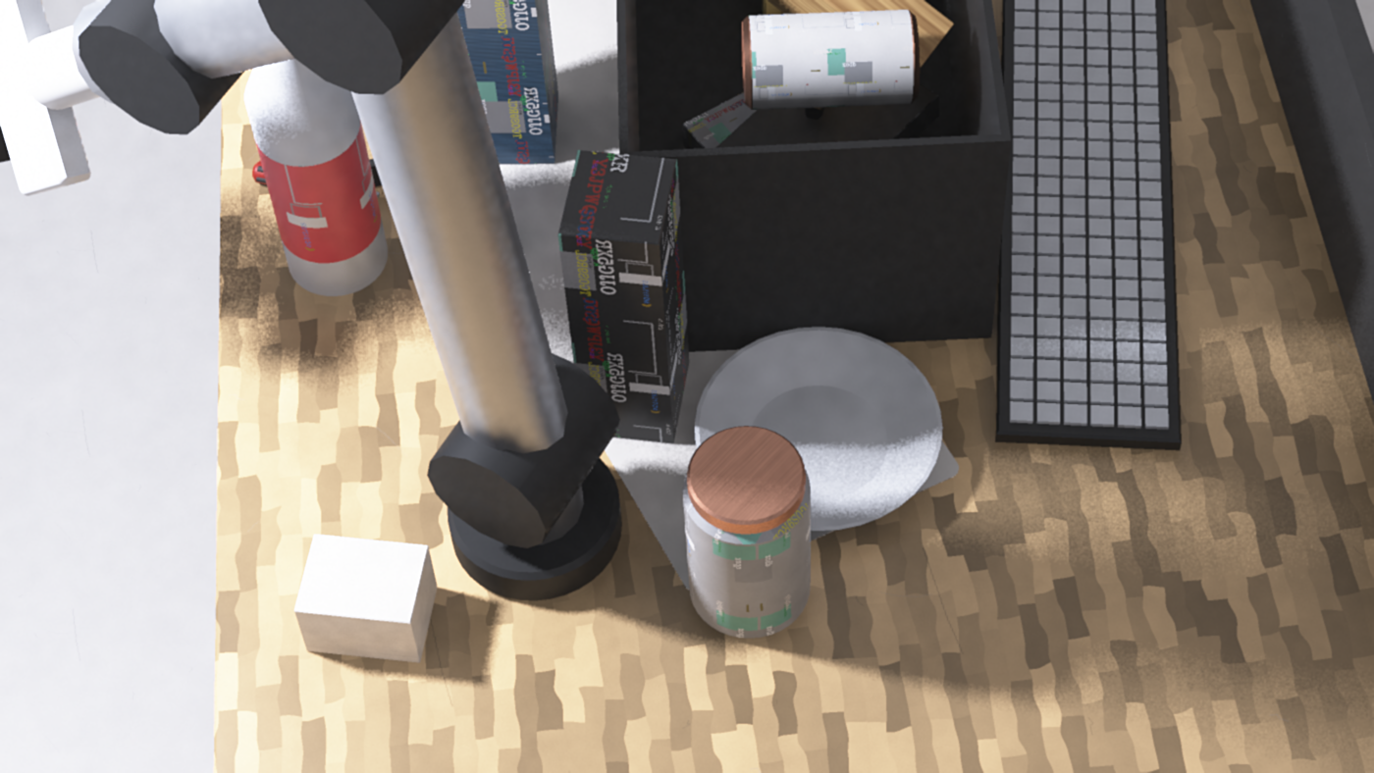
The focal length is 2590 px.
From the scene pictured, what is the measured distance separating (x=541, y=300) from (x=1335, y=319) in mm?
584

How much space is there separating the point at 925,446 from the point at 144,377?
4.278 ft

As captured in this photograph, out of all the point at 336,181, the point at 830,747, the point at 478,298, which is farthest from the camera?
the point at 336,181

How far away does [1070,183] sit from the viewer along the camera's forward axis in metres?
1.96

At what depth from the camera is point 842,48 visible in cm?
180.3

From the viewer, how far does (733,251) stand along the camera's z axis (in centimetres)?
180.7

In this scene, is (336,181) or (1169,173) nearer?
(336,181)

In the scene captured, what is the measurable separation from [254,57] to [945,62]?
0.71 meters

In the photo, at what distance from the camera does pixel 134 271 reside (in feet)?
9.72

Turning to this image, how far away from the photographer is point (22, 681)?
104.55 inches

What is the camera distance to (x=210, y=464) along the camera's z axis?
280.3 centimetres

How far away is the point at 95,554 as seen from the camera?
8.994 ft

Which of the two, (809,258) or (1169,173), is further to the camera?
(1169,173)

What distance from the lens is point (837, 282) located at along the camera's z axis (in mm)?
1838

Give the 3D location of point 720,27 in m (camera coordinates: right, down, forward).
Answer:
(0.027, -0.288, 2.084)

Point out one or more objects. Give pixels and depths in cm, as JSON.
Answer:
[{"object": "keyboard", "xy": [1087, 229], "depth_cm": 193.8}, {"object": "plate", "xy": [833, 417], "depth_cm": 185.8}]

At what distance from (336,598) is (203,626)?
1.00 meters

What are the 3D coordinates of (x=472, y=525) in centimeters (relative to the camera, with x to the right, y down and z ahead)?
(-14.4, 9.3, 174.6)
